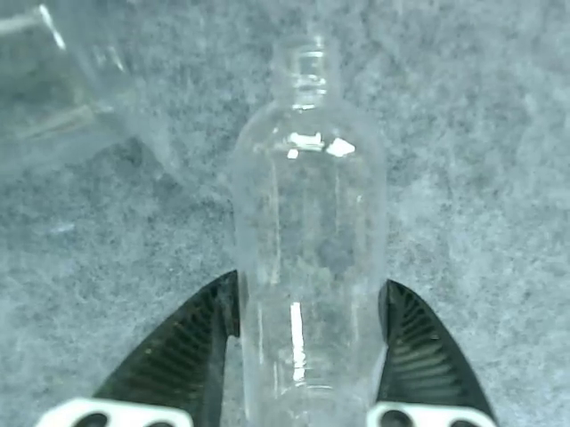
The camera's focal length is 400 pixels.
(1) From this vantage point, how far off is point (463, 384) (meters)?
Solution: 0.082 m
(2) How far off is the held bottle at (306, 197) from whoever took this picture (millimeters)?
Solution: 119 mm
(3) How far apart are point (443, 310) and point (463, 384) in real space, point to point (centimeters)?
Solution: 5.9 cm
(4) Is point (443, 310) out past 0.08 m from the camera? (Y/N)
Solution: Y
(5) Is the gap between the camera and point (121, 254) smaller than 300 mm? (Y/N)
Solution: Y
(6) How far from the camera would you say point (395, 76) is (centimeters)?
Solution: 12.4 cm
